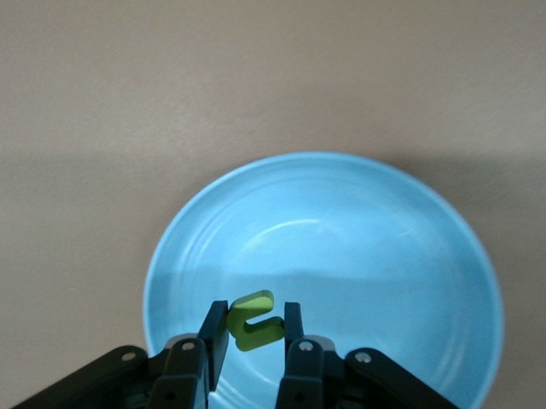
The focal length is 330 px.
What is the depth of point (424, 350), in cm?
19.9
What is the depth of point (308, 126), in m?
0.20
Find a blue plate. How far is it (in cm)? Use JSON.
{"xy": [336, 232], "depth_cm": 19.9}
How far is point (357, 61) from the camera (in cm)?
18.7
